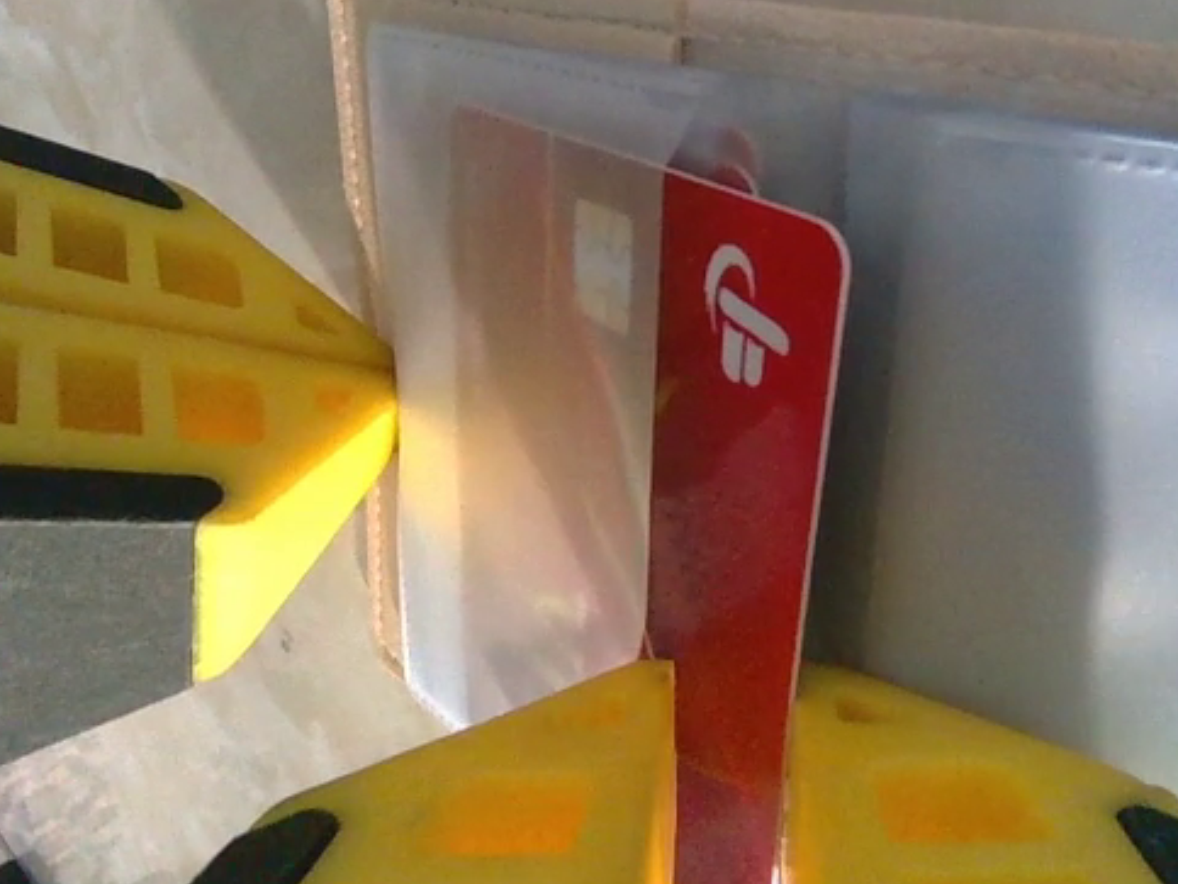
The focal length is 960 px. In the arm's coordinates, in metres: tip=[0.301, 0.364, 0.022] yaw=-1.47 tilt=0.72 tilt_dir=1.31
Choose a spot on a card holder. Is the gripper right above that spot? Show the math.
Card holder: at (918, 40)
Going straight down, the gripper lands at: (729, 708)
Offset right in the picture ≈ 0.013 m
Offset up in the picture ≈ 0.062 m
Picture right, in the arm's axes = (cos(yaw), sin(yaw)) = (cos(-1.47), sin(-1.47)) = (0.101, -0.995)
Picture up, in the arm's axes = (-sin(yaw), cos(yaw)) = (0.995, 0.101)
Move = offset right * picture right + offset up * picture up = 0.013 * (0.101, -0.995) + 0.062 * (0.995, 0.101) = (0.063, -0.007) m
Goal = tip + move = (0.301, 0.364) + (0.063, -0.007) = (0.364, 0.357) m
Length of the move = sqrt(0.063^2 + (-0.007)^2) = 0.063 m
Lined up (within 0.02 m)? 0.063 >= 0.02, so no
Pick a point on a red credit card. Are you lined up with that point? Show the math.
Red credit card: at (753, 483)
Going straight down, the gripper lands at: (729, 708)
Offset right in the picture ≈ 0.009 m
Offset up in the picture ≈ 0.026 m
Picture right, in the arm's axes = (cos(yaw), sin(yaw)) = (cos(-1.47), sin(-1.47)) = (0.101, -0.995)
Picture up, in the arm's axes = (-sin(yaw), cos(yaw)) = (0.995, 0.101)
Move = offset right * picture right + offset up * picture up = 0.009 * (0.101, -0.995) + 0.026 * (0.995, 0.101) = (0.027, -0.006) m
Goal = tip + move = (0.301, 0.364) + (0.027, -0.006) = (0.328, 0.358) m
Length of the move = sqrt(0.027^2 + (-0.006)^2) = 0.028 m
Lined up (within 0.02 m)? 0.028 >= 0.02, so no
